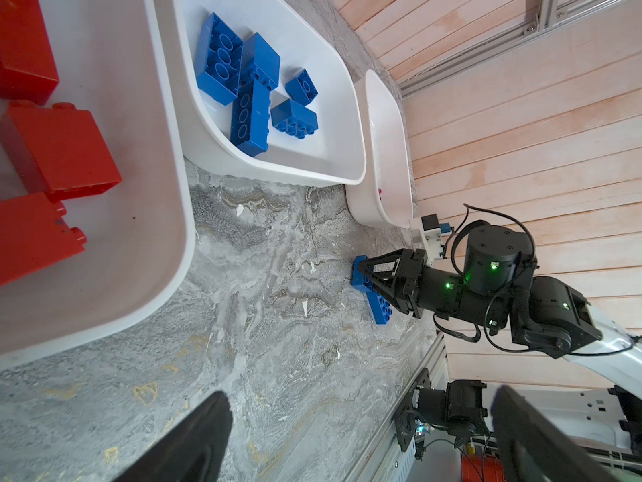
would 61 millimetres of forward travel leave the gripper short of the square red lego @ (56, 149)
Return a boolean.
true
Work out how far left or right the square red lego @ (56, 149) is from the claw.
156 millimetres left
